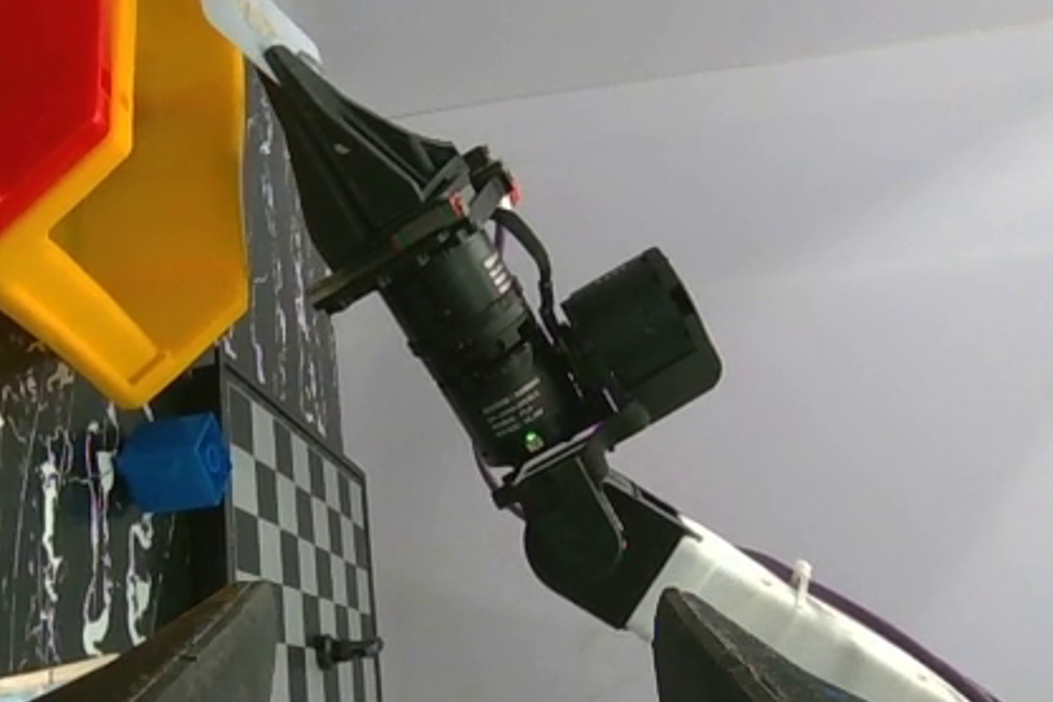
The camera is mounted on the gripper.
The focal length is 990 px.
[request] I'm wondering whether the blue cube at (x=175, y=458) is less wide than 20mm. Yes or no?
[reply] no
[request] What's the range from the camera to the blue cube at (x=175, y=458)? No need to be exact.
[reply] 45cm
